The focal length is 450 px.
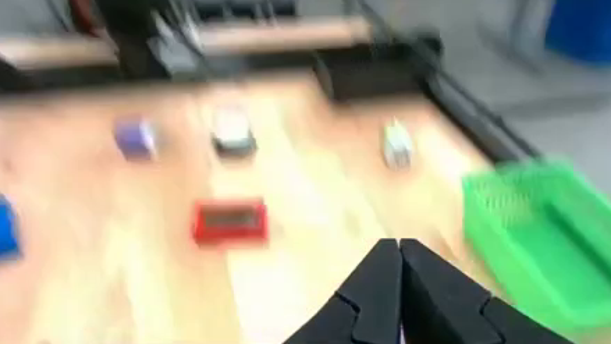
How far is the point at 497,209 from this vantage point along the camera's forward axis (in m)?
0.396

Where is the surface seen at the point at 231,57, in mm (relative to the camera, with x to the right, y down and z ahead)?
(-102, -162, 656)

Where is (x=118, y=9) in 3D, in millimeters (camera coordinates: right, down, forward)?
(-216, -191, 553)

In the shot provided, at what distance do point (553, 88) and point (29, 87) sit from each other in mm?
2665

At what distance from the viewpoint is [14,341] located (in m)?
0.322

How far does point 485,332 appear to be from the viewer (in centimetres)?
6.0

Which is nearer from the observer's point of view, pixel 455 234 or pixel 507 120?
pixel 455 234

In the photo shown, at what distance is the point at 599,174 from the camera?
184.6 centimetres

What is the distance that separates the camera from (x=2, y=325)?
0.332 metres

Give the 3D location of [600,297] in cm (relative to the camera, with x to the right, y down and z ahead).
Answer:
(23.8, 10.1, 33.6)

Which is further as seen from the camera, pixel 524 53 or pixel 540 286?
pixel 524 53

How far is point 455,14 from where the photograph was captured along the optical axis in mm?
3530

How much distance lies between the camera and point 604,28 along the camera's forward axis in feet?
8.542

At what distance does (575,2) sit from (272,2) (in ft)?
6.584

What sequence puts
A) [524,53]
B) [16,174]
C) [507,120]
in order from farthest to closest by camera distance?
[524,53], [507,120], [16,174]

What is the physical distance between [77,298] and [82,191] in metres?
0.132

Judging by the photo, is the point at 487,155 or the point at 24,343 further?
the point at 487,155

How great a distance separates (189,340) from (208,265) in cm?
6.8

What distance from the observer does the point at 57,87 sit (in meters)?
0.589

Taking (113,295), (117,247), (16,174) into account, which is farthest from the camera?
(16,174)

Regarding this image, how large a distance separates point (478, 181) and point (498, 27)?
11.209 ft

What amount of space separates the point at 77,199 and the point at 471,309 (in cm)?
44.0

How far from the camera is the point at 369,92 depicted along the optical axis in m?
0.578
